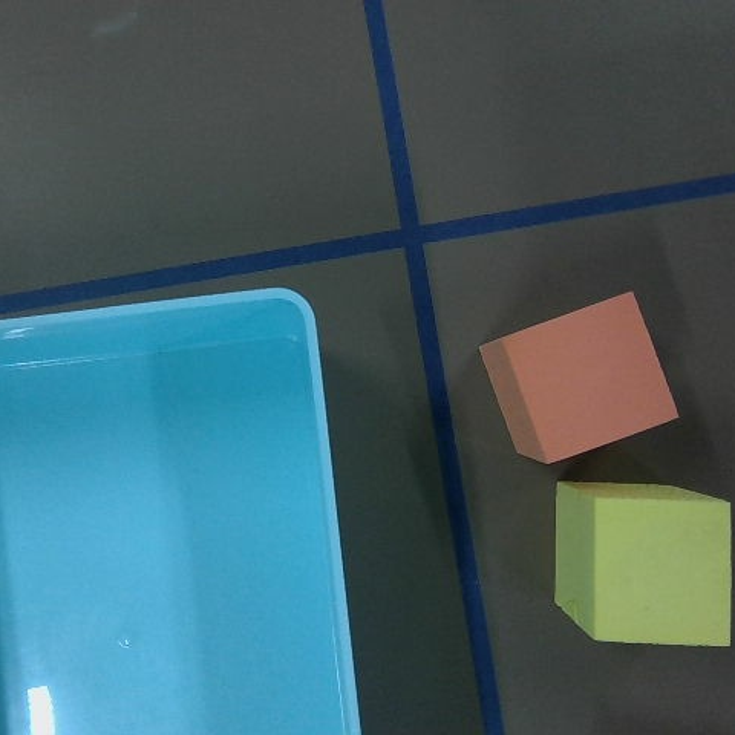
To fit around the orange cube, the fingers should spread 7.7 cm.
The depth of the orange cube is 32.3 cm.
